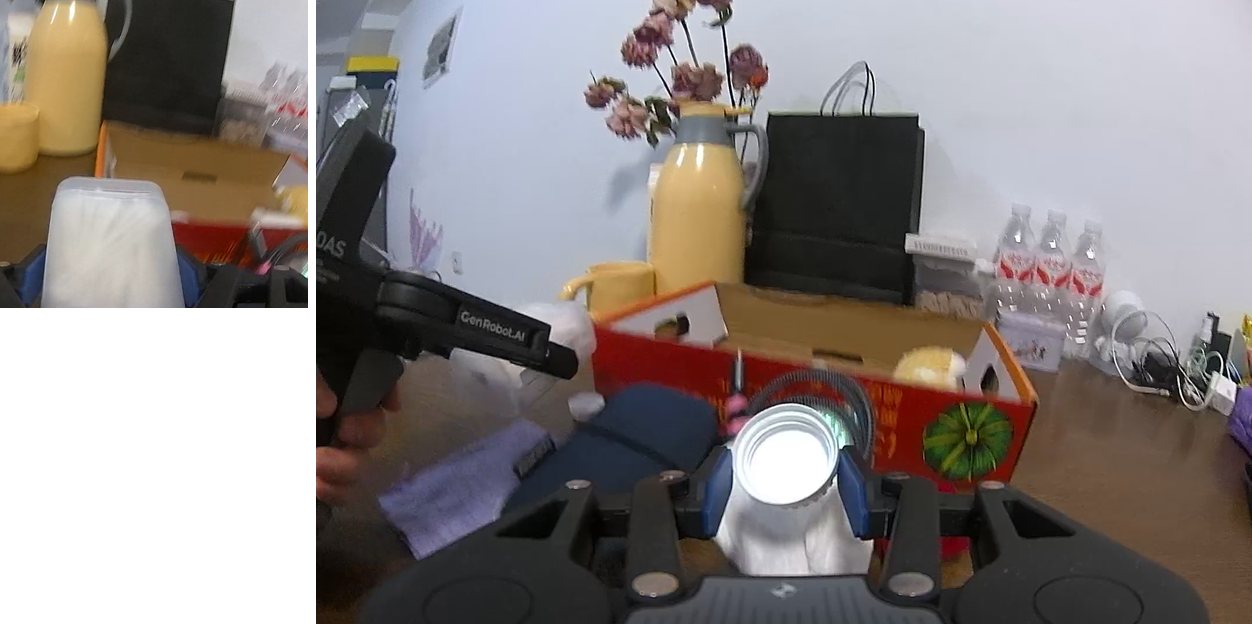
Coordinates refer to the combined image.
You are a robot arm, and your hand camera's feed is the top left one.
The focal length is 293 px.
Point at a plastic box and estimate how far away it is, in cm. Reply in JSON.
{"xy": [111, 250], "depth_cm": 11.4}
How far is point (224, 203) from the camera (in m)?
0.402
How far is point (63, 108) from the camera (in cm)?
45.1
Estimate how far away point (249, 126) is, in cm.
55.8
